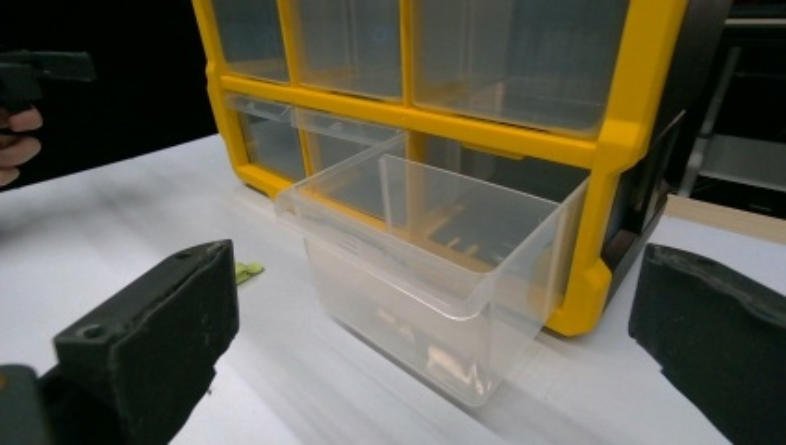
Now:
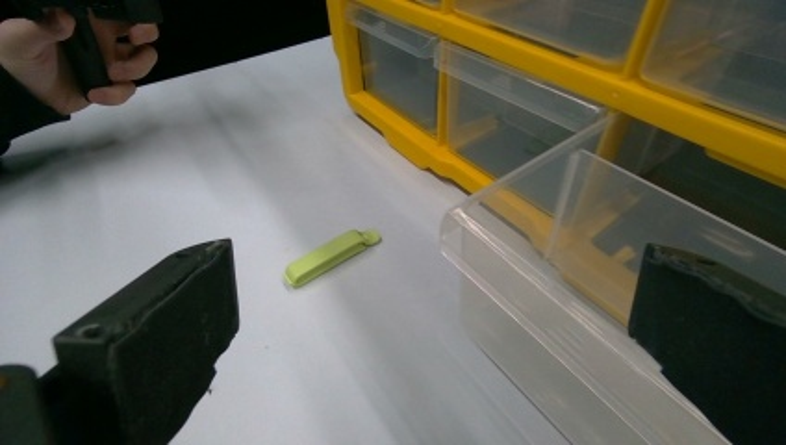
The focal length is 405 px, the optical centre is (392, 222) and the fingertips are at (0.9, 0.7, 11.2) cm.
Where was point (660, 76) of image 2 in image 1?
[426, 102]
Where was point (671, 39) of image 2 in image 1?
[432, 82]
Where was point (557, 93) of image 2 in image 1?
[372, 126]
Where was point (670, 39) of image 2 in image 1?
[430, 82]
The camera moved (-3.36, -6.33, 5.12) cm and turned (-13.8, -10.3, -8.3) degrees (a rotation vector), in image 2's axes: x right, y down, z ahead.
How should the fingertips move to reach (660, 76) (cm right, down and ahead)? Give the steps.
In image 1: (426, 102)
Lens distortion: small
With the camera's turn undone = (426, 102) rotated by (13.8, 10.3, 8.3) degrees = (537, -9)
Shift in x = 537 - 660 = -123 px
Pixels from centre = 537 - 392 = 145 px
Depth = (focal length * move right - pixels from centre * move ahead) / shift = (405 * (-3.36) - 145 * 5.12) / (-123) = (-1360.8 - 742.4) / (-123) = -2103.2 / (-123) = 17.1 cm
Right of the camera ~ 11.5 cm
Down from the camera ~ -6.2 cm
Offset = (right, down, depth) - fingertips = (11.5, -6.2, 17.1) - (0.9, 0.7, 11.2) = (10.6, -6.9, 5.9) cm
Between the fingers? no
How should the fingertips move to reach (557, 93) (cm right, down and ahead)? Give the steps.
In image 1: (372, 126)
Lens distortion: small
With the camera's turn undone = (372, 126) rotated by (13.8, 10.3, 8.3) degrees = (470, 16)
Shift in x = 470 - 557 = -87 px
Pixels from centre = 470 - 392 = 78 px
Depth = (focal length * move right - pixels from centre * move ahead) / shift = (405 * (-3.36) - 78 * 5.12) / (-87) = (-1360.8 - 399.36) / (-87) = -1760.16 / (-87) = 20.2 cm
Right of the camera = (x - centre x) * depth / focal length = (557 - 392) * 20.2 / 405 = 8.2 cm
Down from the camera = (y - centre y) * depth / focal length = (93 - 222) * 20.2 / 405 = -6.4 cm
Offset = (right, down, depth) - fingertips = (8.2, -6.4, 20.2) - (0.9, 0.7, 11.2) = (7.3, -7.1, 9.0) cm
Between the fingers? no
